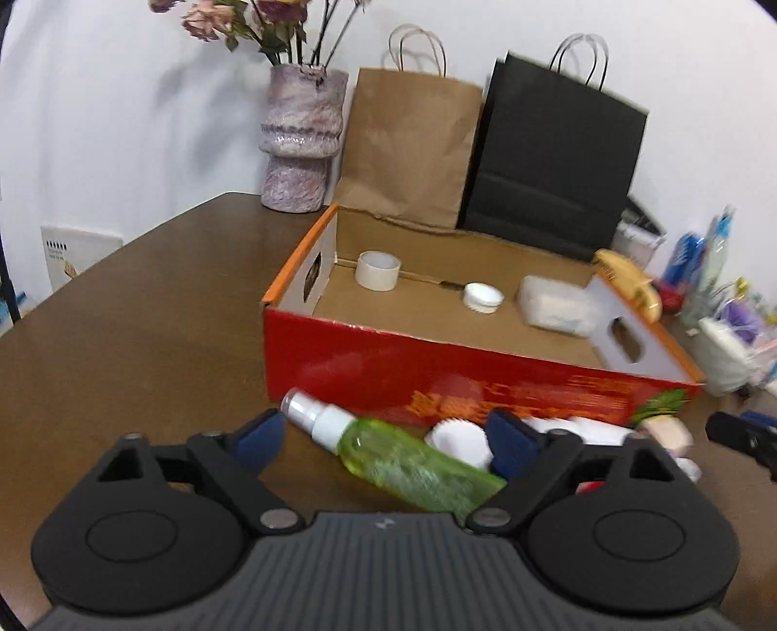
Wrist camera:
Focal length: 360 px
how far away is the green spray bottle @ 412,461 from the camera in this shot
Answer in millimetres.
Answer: roughly 174 millimetres
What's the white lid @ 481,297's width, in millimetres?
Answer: roughly 43 millimetres
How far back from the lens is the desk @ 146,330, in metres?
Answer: roughly 0.253 metres
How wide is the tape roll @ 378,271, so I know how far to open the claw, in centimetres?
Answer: roughly 4.5 centimetres
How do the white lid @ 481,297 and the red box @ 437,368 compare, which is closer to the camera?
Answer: the red box
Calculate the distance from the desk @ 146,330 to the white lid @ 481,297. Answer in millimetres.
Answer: roughly 325 millimetres
